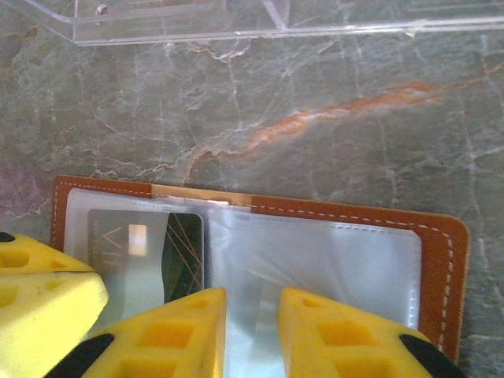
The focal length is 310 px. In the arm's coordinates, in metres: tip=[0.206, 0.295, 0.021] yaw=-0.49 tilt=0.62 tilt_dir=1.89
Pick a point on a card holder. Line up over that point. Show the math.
Card holder: pixel (443, 235)
Going straight down, the gripper lands at: (262, 297)
Error right in the picture ≈ 0.049 m
Error up in the picture ≈ 0.023 m
Picture right, in the arm's axes = (cos(yaw), sin(yaw)) = (cos(-0.49), sin(-0.49)) = (0.882, -0.471)
Picture up, in the arm's axes = (-sin(yaw), cos(yaw)) = (0.471, 0.882)
Move = error right × picture right + error up × picture up = 0.049 × (0.882, -0.471) + 0.023 × (0.471, 0.882) = (0.054, -0.003) m
Target = tip + move = (0.206, 0.295) + (0.054, -0.003) = (0.260, 0.292) m
Distance to move = √(0.054² + (-0.003)²) = 0.054 m
Lined up before the move (within 0.02 m)? 0.054 ≥ 0.02, so no
